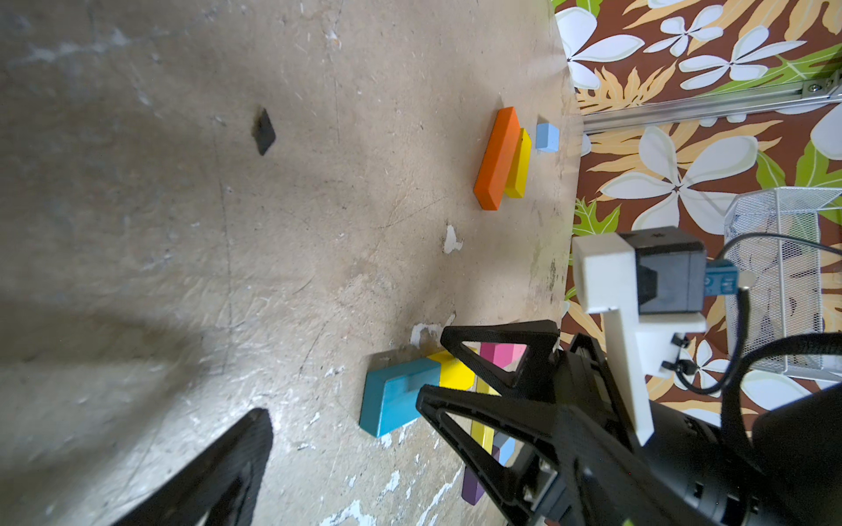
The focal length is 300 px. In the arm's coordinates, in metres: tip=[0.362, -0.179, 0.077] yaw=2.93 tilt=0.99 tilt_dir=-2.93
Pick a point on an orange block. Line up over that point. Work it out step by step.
Orange block: at (489, 187)
Spot straight below the gripper: (302, 368)
Gap right in the image ~ 0.167 m
Gap up in the image ~ 0.087 m
Image right, in the arm's axes = (cos(yaw), sin(yaw)) = (cos(2.93), sin(2.93)) = (-0.978, 0.210)
Image up, in the arm's axes = (-sin(yaw), cos(yaw)) = (-0.210, -0.978)
Move = gap right * image right + gap up * image up = 0.167 * (-0.978, 0.210) + 0.087 * (-0.210, -0.978) = (-0.182, -0.050) m
New position = tip + move = (0.362, -0.179) + (-0.182, -0.050) = (0.180, -0.229) m
Distance to move = sqrt((-0.182)**2 + (-0.050)**2) = 0.189 m
Lined up before the move (within 0.02 m)? 0.189 >= 0.02, so no
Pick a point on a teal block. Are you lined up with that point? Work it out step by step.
Teal block: at (393, 384)
Spot straight below the gripper: (302, 368)
Gap right in the image ~ 0.046 m
Gap up in the image ~ -0.023 m
Image right, in the arm's axes = (cos(yaw), sin(yaw)) = (cos(2.93), sin(2.93)) = (-0.978, 0.210)
Image up, in the arm's axes = (-sin(yaw), cos(yaw)) = (-0.210, -0.978)
Move = gap right * image right + gap up * image up = 0.046 * (-0.978, 0.210) + (-0.023) * (-0.210, -0.978) = (-0.040, 0.032) m
New position = tip + move = (0.362, -0.179) + (-0.040, 0.032) = (0.322, -0.147) m
Distance to move = sqrt((-0.040)**2 + 0.032**2) = 0.051 m
Lined up (within 0.02 m)? 0.051 >= 0.02, so no
